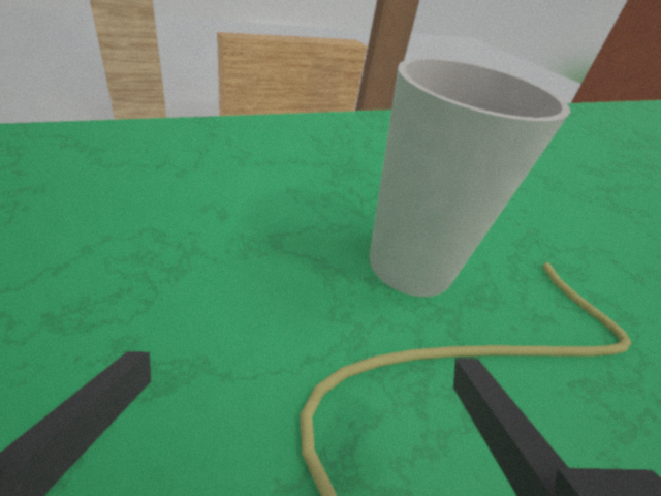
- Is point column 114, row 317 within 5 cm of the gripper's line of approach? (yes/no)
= no
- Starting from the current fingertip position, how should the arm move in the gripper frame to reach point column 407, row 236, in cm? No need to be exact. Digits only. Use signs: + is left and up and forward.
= [-5, 4, 7]
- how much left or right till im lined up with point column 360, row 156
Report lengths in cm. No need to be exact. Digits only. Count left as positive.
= -3
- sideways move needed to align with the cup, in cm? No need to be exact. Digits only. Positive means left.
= -6
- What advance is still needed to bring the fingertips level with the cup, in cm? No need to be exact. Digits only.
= 4
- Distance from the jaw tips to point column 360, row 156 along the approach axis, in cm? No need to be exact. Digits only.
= 23
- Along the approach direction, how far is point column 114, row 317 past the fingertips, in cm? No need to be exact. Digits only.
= 5
